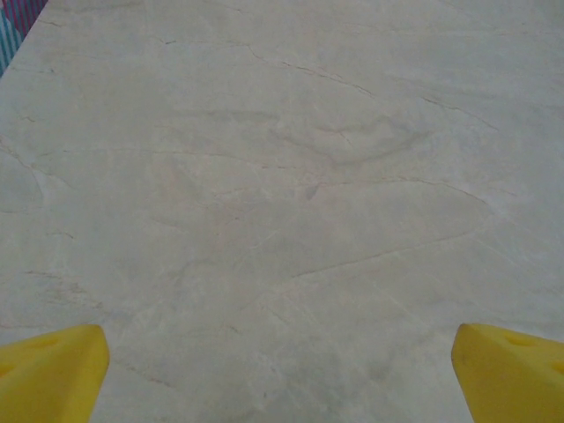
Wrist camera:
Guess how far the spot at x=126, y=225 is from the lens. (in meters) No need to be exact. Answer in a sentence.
The distance between the lens and the spot at x=126, y=225 is 0.21 m.
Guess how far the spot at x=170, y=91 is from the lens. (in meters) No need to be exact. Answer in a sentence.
The distance between the lens and the spot at x=170, y=91 is 0.25 m.
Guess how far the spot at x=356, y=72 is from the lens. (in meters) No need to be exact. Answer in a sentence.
The distance between the lens and the spot at x=356, y=72 is 0.25 m.
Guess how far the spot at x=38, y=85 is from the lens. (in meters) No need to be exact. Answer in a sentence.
The distance between the lens and the spot at x=38, y=85 is 0.27 m.
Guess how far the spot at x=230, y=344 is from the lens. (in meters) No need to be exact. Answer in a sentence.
The distance between the lens and the spot at x=230, y=344 is 0.17 m.
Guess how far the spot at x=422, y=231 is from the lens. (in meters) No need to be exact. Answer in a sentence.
The distance between the lens and the spot at x=422, y=231 is 0.19 m.
